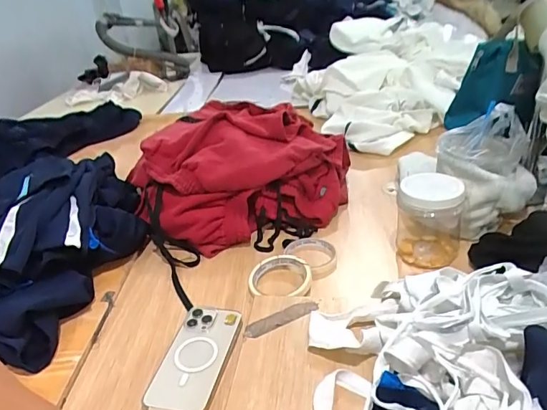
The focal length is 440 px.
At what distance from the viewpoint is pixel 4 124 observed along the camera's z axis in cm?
130.3

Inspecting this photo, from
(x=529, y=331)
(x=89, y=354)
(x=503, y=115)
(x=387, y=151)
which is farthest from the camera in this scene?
(x=387, y=151)

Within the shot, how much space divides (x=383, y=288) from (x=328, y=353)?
129 mm

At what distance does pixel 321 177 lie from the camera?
0.84 meters

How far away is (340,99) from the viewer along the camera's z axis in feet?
4.01

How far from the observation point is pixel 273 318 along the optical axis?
0.56 metres

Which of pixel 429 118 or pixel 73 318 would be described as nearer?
pixel 73 318

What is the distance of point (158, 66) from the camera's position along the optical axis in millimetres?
1743

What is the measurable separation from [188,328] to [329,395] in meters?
0.23

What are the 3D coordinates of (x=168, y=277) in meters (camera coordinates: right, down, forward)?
(-0.171, 0.119, 0.724)

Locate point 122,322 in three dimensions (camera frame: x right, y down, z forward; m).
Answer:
(-0.217, 0.169, 0.635)

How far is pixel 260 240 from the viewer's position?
2.581ft

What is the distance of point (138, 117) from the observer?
1315 mm

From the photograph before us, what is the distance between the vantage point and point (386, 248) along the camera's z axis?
0.76 metres

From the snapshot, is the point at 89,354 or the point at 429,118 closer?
the point at 89,354

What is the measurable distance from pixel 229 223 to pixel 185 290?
0.460 ft

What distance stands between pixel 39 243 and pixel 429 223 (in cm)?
60.0

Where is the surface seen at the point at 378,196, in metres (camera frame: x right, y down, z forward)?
(0.224, -0.018, 0.945)

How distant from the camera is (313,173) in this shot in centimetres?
82.9

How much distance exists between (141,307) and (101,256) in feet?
0.33

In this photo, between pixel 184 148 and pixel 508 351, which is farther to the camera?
pixel 184 148

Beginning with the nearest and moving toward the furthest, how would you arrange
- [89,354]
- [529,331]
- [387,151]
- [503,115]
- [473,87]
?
[529,331] < [89,354] < [503,115] < [473,87] < [387,151]

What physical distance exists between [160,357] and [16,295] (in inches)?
8.64
